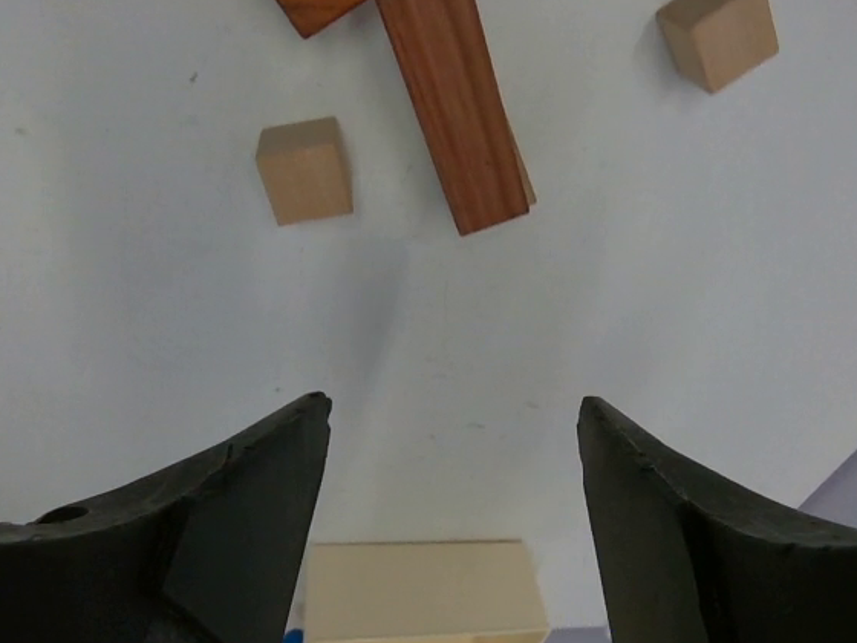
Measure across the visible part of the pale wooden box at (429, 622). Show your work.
Actual size ~ 16.1 cm
Edge pixels: (306, 622), (547, 622)
Size in pixels = 547 - 306 = 241 px
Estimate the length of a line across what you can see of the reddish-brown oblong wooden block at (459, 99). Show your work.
Actual size ~ 2.8 cm
Edge pixels: (418, 114), (496, 87)
Size in pixels = sqrt((496 - 418)**2 + (114 - 87)**2) = 83 px
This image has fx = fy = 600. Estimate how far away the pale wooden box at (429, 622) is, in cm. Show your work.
Depth = focal length * actual size / size in pixels = 600 * 16.1 / 241 = 40.1 cm
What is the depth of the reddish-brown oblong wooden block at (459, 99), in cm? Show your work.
Depth = focal length * actual size / size in pixels = 600 * 2.8 / 83 = 20.2 cm
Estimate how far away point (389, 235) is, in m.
0.28
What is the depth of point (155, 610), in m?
0.07
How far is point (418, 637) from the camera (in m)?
0.39
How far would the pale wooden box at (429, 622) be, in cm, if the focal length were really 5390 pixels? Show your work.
Depth = focal length * actual size / size in pixels = 5390 * 16.1 / 241 = 360.1 cm
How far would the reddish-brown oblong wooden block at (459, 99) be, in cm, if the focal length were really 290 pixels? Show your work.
Depth = focal length * actual size / size in pixels = 290 * 2.8 / 83 = 9.8 cm
